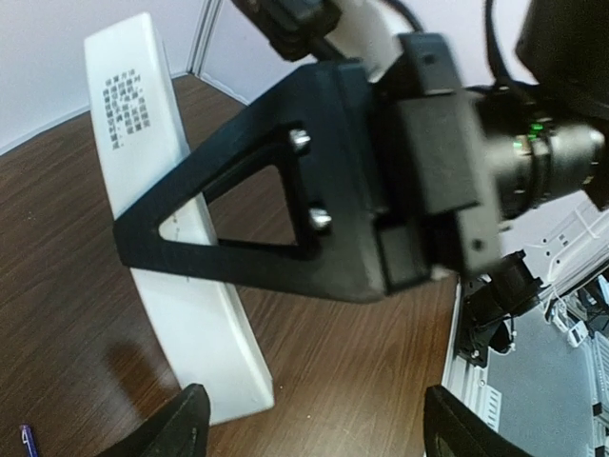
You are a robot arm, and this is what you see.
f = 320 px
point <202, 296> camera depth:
97 mm.
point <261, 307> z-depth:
354 mm.
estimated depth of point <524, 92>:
96 mm.
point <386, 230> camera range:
78 mm.
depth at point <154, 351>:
273 mm.
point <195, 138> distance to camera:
489 mm.
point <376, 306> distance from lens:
425 mm.
